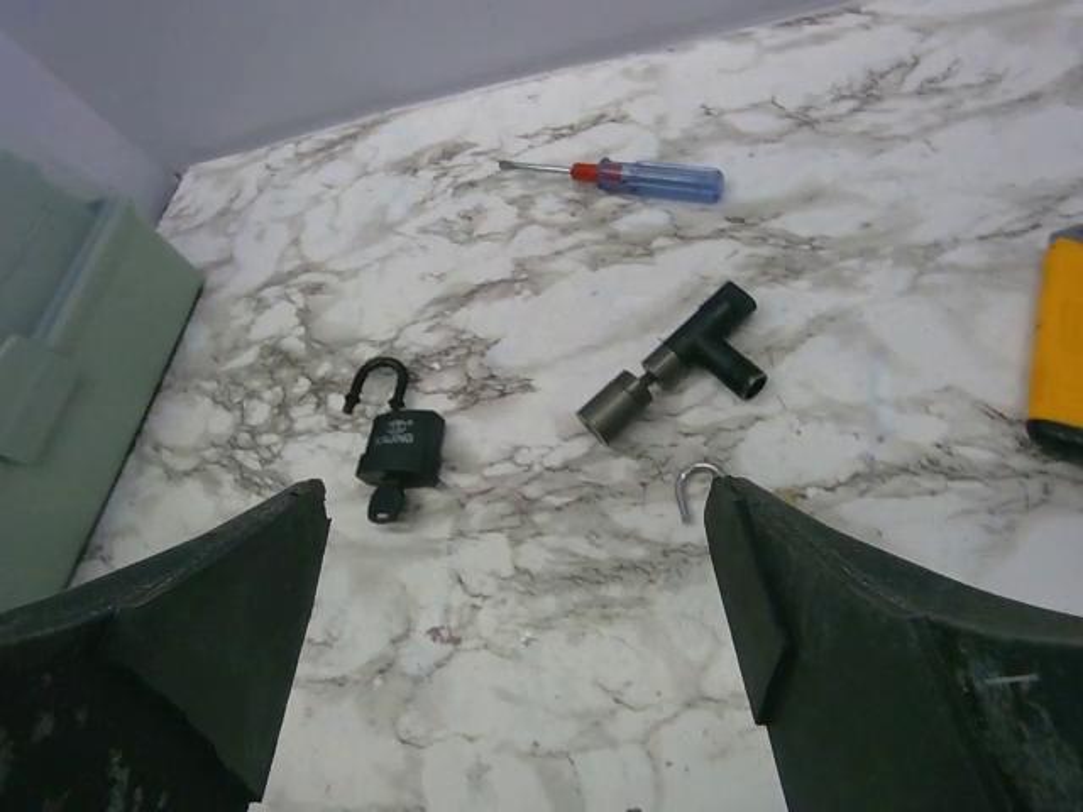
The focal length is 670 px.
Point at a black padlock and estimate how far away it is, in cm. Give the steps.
Pixel: (400, 460)
Opposite edges: (367, 443), (443, 428)
Size in pixels = sqrt((443 - 367)^2 + (443 - 428)^2) = 77 px
True size ≈ 5.4 cm
Distance from the camera = focal length * true size / size in pixels = 670 * 5.4 / 77 = 47.0 cm
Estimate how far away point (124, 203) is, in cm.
58.8
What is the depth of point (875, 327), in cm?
38.0
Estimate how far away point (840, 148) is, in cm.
44.7
